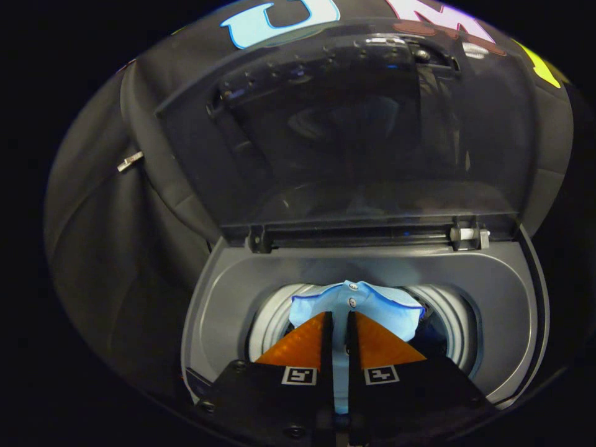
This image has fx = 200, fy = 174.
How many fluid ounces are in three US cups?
24 fluid ounces
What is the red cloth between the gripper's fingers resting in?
The cloth is light blue, not red, and it is in the round opening of the machine.
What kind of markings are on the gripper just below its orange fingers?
There are small square black-and-white markers, one below each finger.
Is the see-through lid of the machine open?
Yes, the see-through lid is standing open.
Is pixel column 300, row 87 more in the foreground than pixel column 182, row 253? (yes/no)
yes
What's the z-distance of the light blue shirt at column 356, row 303 from the camera? Tell me briefly.
It's 130 millimeters away.
